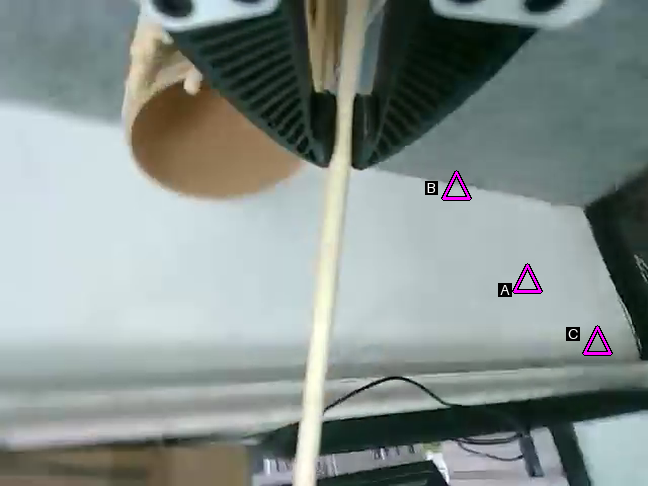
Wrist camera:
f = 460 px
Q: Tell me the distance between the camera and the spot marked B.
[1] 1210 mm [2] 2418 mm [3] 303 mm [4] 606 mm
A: 4
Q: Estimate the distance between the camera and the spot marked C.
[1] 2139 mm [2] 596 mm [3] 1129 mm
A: 2
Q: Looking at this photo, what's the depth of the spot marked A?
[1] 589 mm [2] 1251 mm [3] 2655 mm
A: 1
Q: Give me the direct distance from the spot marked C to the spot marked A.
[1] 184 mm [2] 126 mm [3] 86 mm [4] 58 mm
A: 2
